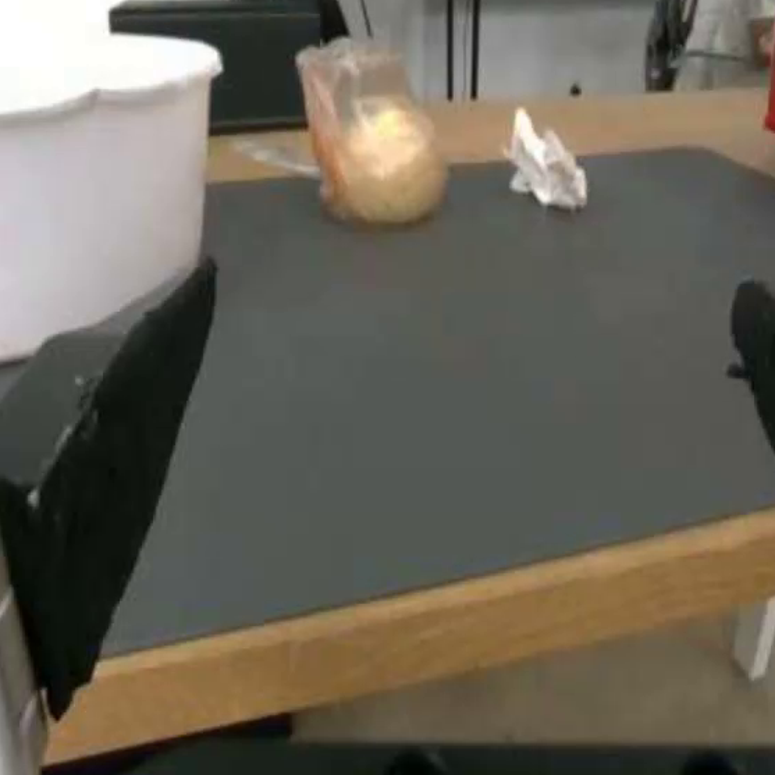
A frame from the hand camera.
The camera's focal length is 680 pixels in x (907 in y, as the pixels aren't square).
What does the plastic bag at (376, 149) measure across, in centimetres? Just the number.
8.1
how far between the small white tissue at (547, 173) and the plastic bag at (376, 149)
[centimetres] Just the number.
12.7
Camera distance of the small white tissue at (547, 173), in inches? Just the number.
19.0
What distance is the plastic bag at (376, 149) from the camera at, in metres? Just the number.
0.439
